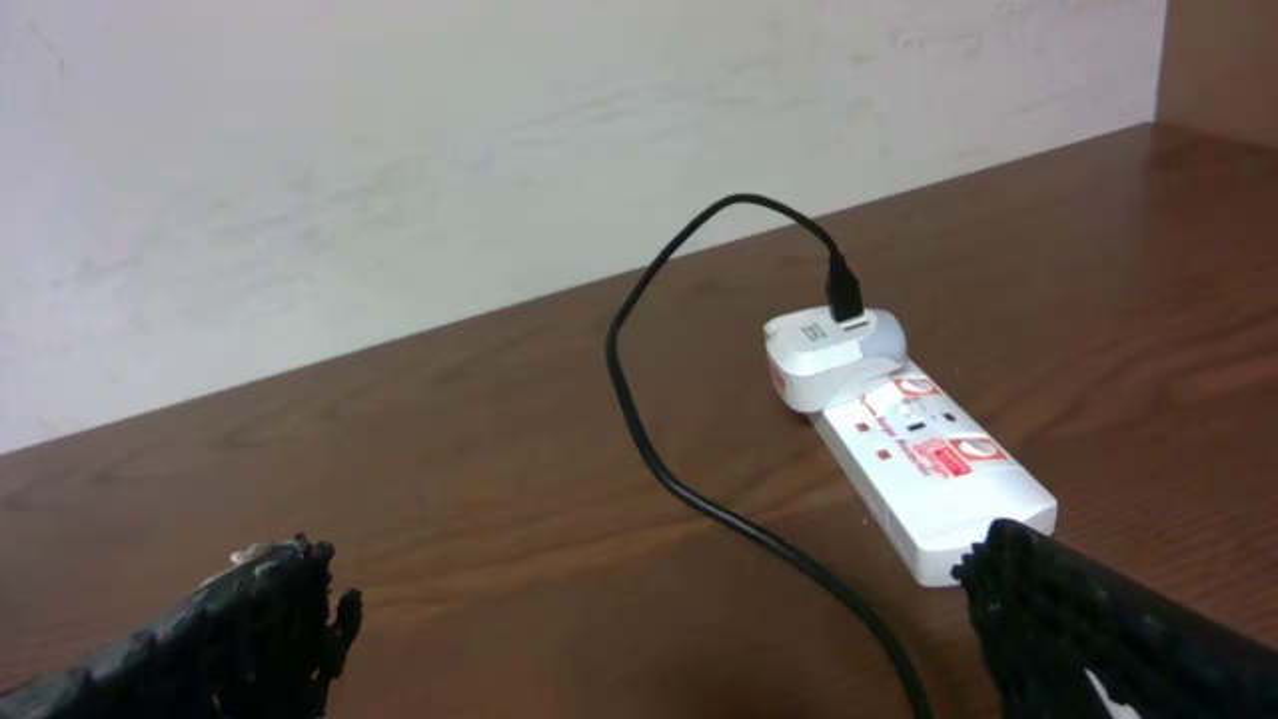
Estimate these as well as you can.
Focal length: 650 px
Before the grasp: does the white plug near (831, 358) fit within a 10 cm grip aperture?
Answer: Yes
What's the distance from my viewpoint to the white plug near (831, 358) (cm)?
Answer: Roughly 33.4 cm from the viewpoint.
